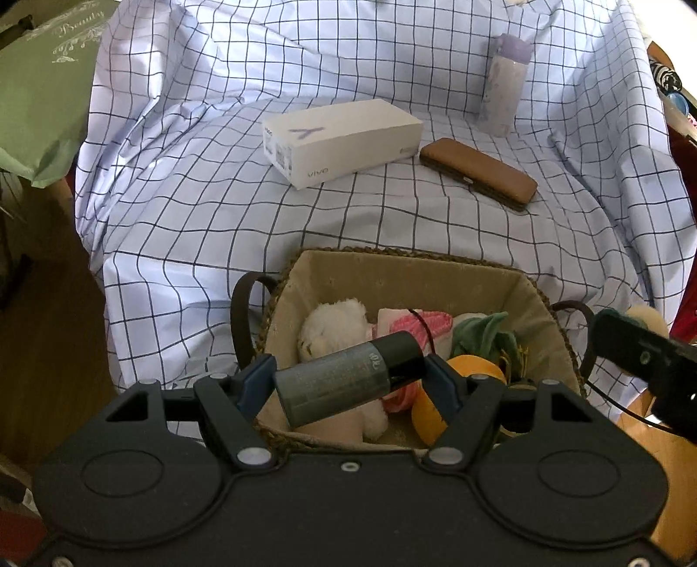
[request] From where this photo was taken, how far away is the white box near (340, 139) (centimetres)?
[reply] 31.9cm
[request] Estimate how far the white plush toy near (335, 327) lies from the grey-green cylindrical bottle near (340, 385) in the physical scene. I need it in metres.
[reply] 0.113m
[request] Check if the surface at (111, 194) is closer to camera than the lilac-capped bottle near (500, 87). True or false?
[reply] true
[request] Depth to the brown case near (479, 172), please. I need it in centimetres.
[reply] 35.3cm
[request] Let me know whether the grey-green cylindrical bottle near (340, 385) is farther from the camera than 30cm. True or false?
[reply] false
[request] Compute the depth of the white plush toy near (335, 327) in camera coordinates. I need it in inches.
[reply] 9.5in
